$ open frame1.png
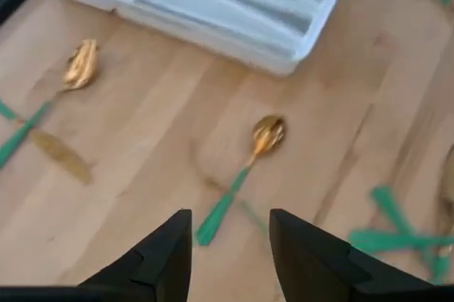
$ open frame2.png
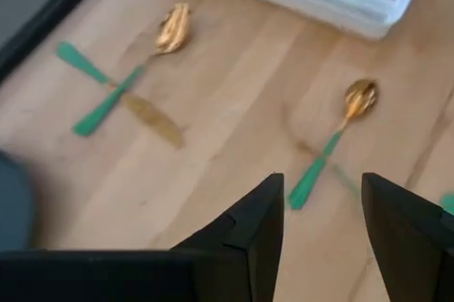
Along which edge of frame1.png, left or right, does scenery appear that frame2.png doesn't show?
right
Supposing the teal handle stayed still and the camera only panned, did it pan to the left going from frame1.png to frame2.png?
yes
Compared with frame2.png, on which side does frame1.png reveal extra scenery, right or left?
right
